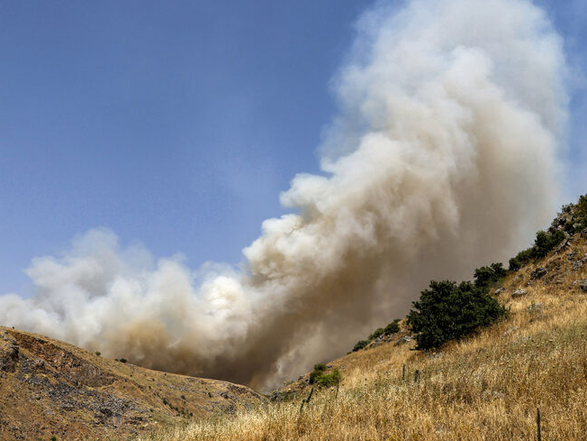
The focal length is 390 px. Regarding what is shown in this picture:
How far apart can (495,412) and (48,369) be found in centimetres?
3613

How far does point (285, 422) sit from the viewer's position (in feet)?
25.5

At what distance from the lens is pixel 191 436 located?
340 inches

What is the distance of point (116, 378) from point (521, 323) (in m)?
35.1

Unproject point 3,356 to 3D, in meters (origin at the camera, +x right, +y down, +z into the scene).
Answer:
(-21.65, 10.12, 28.87)

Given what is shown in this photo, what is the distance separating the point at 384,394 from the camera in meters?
8.89

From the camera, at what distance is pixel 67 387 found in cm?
3106

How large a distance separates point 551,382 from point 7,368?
33917 millimetres

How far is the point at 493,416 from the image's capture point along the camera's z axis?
6.55m

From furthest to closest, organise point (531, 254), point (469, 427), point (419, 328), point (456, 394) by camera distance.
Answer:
point (531, 254) > point (419, 328) > point (456, 394) > point (469, 427)

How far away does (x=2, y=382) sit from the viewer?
26502mm

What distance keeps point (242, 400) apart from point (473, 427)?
146 feet

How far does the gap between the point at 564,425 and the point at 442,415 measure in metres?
1.88

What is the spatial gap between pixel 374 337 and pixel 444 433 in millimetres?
44238

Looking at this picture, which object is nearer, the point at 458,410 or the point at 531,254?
the point at 458,410

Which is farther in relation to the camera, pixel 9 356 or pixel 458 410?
pixel 9 356

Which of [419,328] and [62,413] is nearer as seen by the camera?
[419,328]

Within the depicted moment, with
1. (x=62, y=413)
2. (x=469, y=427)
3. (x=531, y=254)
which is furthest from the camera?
(x=531, y=254)

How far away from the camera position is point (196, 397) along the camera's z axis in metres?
43.6

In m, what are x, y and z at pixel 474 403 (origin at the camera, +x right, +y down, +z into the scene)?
(3.44, 3.49, 7.59)

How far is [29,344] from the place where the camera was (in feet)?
113

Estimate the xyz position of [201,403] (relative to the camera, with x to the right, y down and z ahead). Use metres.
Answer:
(-10.03, 19.79, 42.45)

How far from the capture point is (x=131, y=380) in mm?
39225
